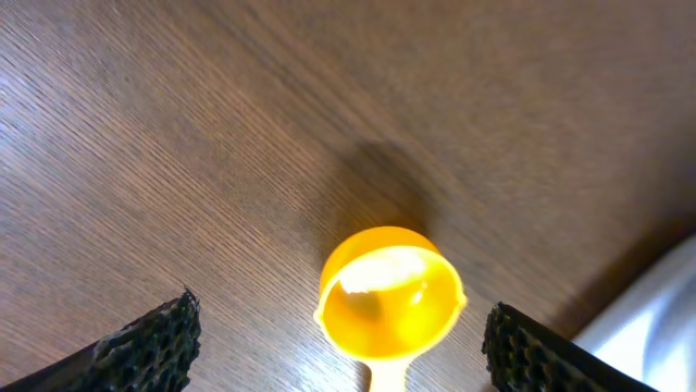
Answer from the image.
**How far away from the viewer does the yellow scoop seen at x=393, y=299 sit?
a) 18.8 centimetres
b) 37.7 centimetres**
a

**So if I just push forward from here, do I pass within 3.2 centimetres of the yellow scoop seen at x=393, y=299?
a) No
b) Yes**
a

